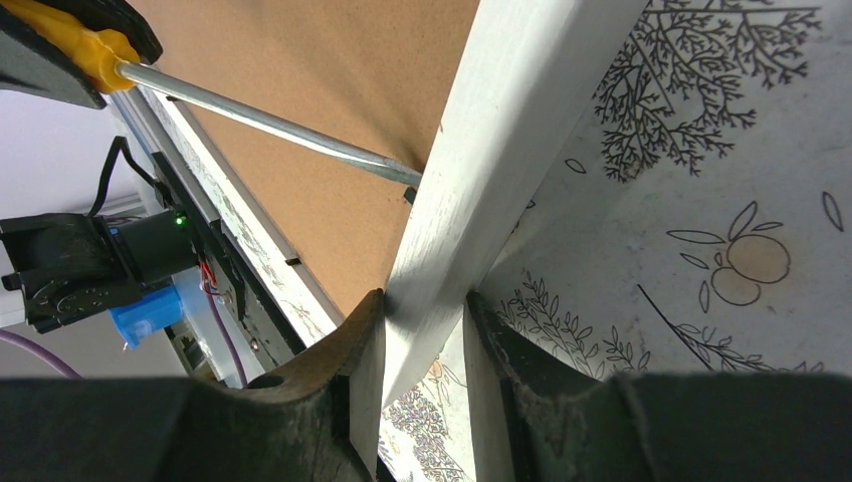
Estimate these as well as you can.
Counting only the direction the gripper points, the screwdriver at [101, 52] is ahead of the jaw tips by 3 centimetres.
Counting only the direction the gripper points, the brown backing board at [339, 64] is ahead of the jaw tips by 7 centimetres.
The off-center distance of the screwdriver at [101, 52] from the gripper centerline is 9 centimetres to the left.
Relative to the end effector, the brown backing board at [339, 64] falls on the left.
